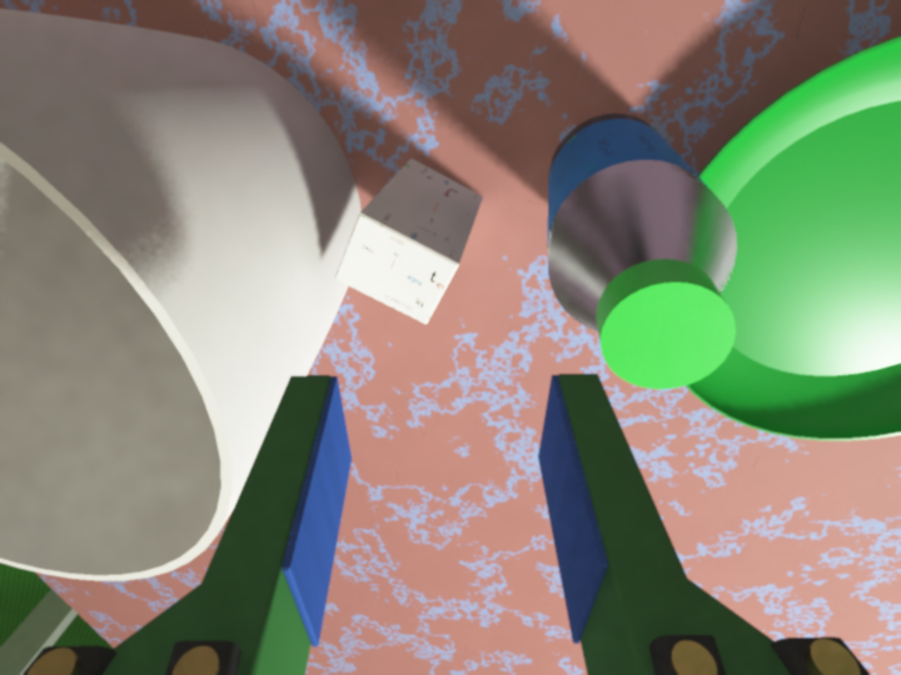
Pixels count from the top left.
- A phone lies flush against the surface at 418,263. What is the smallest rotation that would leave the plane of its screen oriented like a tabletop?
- 0 degrees.
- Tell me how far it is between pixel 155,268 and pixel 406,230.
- 3.6 inches.
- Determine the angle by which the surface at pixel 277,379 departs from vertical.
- 3 degrees.
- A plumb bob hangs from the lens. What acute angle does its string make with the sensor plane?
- 56 degrees.
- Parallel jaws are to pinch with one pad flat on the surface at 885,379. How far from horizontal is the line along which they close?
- 68 degrees.
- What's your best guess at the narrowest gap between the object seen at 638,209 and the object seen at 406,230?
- 1.3 inches.
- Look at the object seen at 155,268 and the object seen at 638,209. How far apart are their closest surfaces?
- 3.4 inches.
